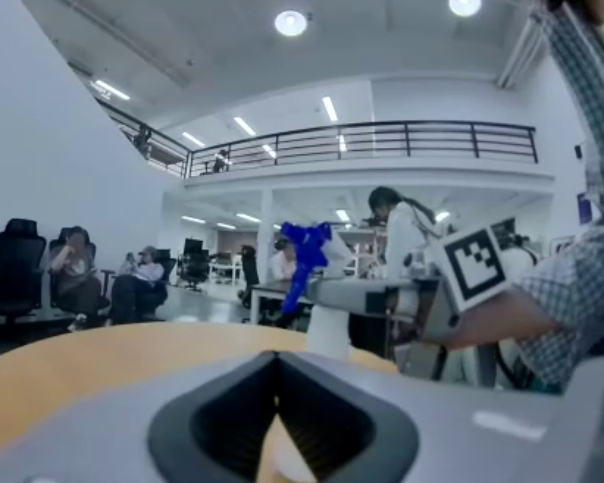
[request] Work out whether the bottle at (x=307, y=257) or pixel (x=443, y=118) is the more distant one.
(1) the bottle at (x=307, y=257)
(2) pixel (x=443, y=118)
[reply] (2)
[request] Work out whether pixel (x=404, y=178) or pixel (x=241, y=97) is the more distant one.
(1) pixel (x=241, y=97)
(2) pixel (x=404, y=178)
[reply] (1)
[request] Tell me the distance from the viewpoint to pixel (x=356, y=55).
(1) 3.14 m
(2) 6.22 m
[reply] (1)
[request] Can you tell how far pixel (x=428, y=119) is from the camera?
(1) 3.10 m
(2) 1.45 m
(3) 6.60 m
(4) 14.07 m
[reply] (1)
[request] Please tell me the depth of pixel (x=177, y=60) as seen from the camera.
(1) 3.14 m
(2) 5.10 m
[reply] (1)
[request] how far away is pixel (x=130, y=68) from the camera in this shot
(1) 2.92 m
(2) 1.77 m
[reply] (1)
